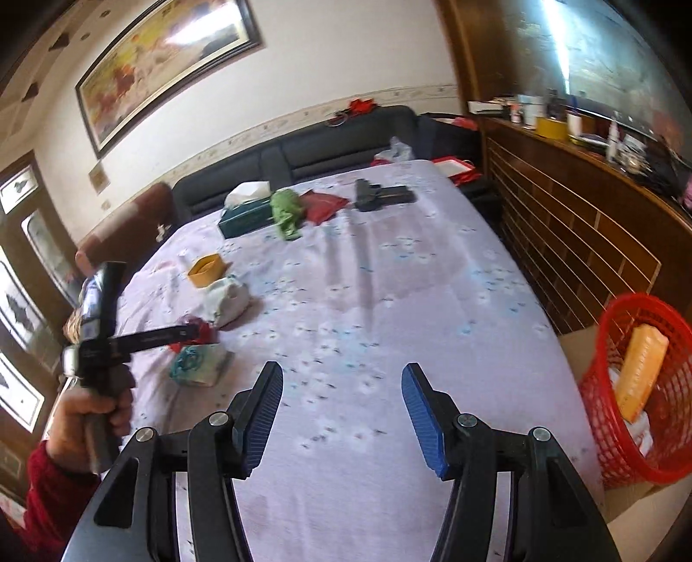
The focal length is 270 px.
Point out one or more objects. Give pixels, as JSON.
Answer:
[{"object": "wooden sideboard", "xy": [575, 216]}, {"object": "red mesh trash basket", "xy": [640, 389]}]

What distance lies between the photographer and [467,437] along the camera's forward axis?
0.066 metres

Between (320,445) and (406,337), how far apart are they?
132 mm

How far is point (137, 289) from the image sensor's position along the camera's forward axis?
0.555 meters

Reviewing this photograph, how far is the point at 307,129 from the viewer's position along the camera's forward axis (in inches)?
54.35

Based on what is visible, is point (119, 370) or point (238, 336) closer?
point (119, 370)

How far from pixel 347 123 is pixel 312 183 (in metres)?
0.931

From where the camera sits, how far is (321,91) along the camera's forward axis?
131.3cm

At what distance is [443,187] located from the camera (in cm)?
48.6

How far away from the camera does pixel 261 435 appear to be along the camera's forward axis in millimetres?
82

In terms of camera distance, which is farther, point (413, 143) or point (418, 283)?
point (413, 143)

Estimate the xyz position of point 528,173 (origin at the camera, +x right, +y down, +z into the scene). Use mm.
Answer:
(600, -401, 623)

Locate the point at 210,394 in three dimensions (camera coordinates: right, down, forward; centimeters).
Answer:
(-15.1, 11.0, 26.6)

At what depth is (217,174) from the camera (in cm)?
151.6

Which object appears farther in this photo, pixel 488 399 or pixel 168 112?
pixel 168 112

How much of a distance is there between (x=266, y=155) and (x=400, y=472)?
5.573 ft

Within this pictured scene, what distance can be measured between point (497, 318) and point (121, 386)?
0.399 meters

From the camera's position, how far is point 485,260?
302 mm
